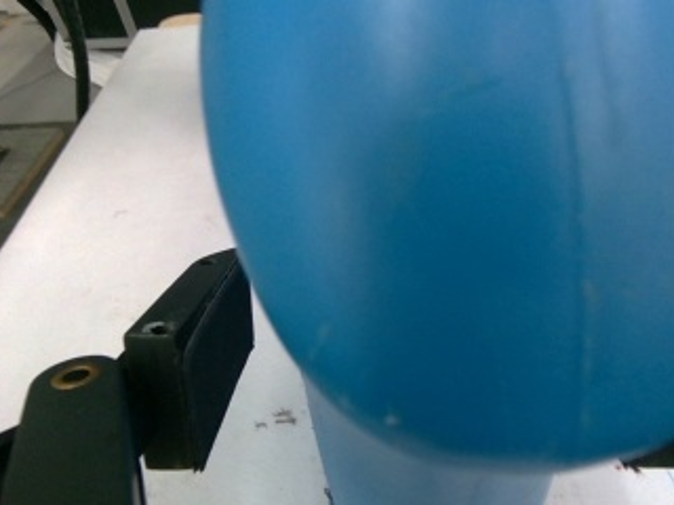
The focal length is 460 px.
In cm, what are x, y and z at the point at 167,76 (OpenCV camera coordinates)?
(-14.0, -14.6, 38.5)

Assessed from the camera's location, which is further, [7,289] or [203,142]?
[203,142]

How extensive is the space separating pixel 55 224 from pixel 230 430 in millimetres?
174

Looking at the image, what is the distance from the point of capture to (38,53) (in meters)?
1.957

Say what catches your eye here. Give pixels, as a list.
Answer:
- bottle (489, 221)

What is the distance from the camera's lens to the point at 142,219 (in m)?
0.266

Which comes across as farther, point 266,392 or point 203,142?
point 203,142

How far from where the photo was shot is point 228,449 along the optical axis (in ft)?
0.571

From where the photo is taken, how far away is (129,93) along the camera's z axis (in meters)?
0.371

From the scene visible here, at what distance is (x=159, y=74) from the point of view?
15.36 inches

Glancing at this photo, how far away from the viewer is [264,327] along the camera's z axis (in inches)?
8.25

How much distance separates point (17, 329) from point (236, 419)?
0.121 meters

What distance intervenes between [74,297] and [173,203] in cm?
7.5

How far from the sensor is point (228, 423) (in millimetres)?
181

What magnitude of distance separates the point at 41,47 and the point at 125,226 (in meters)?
2.253

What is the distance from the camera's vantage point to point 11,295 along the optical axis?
0.771 ft

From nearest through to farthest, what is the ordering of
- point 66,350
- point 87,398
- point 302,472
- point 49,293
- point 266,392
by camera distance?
1. point 87,398
2. point 302,472
3. point 266,392
4. point 66,350
5. point 49,293

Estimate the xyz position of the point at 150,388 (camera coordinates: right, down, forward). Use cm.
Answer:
(-2.8, 2.0, 6.9)
